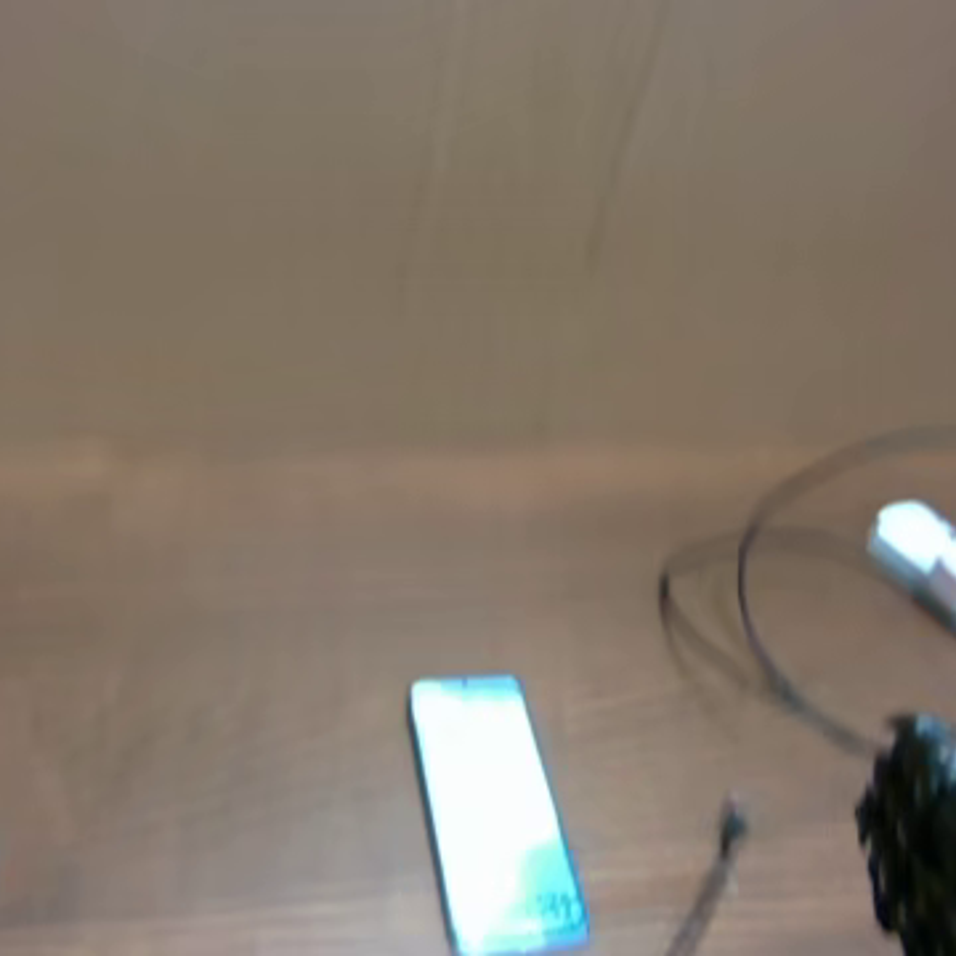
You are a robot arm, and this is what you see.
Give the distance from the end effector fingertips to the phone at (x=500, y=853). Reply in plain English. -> About 42.2 centimeters from the phone at (x=500, y=853).
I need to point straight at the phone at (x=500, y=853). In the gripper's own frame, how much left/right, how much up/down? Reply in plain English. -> Move 5.5 centimeters right and 32.3 centimeters down.
